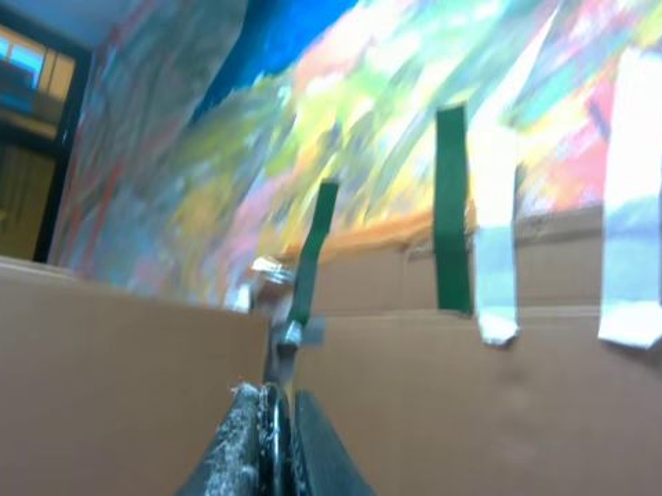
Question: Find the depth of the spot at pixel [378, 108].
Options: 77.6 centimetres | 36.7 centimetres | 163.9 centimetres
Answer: 77.6 centimetres

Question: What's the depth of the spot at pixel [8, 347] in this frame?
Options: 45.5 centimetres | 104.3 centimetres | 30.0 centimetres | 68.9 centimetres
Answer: 45.5 centimetres

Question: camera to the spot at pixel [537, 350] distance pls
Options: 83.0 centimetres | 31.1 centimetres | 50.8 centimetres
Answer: 50.8 centimetres

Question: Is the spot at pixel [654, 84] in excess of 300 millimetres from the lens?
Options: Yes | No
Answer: Yes

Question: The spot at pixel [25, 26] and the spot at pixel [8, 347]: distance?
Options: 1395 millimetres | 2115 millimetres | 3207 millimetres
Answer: 2115 millimetres

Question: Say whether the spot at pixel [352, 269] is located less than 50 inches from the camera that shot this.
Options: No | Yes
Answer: Yes

